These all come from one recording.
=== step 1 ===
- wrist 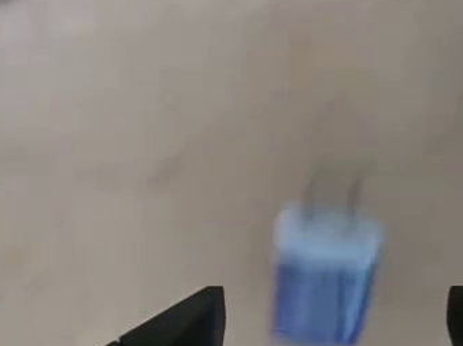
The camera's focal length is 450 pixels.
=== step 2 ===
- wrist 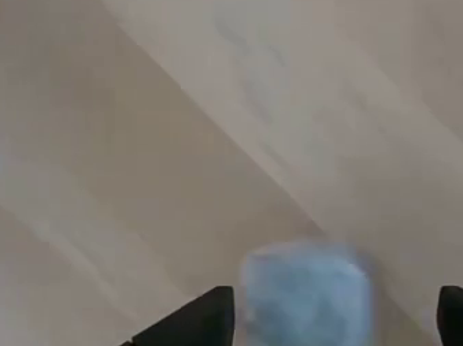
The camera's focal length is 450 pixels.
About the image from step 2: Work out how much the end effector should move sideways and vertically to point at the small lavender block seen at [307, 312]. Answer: Left 0.6 cm, down 1.2 cm
